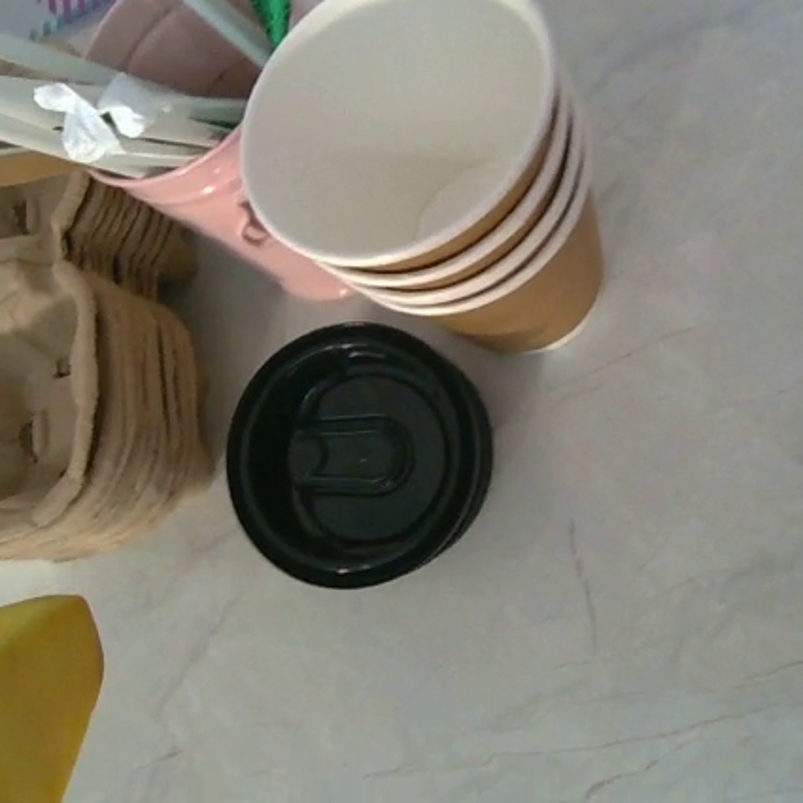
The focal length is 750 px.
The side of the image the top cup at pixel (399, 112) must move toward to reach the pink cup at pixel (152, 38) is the left.
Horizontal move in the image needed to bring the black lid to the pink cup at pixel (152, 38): left.
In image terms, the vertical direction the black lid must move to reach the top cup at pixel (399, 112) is up.
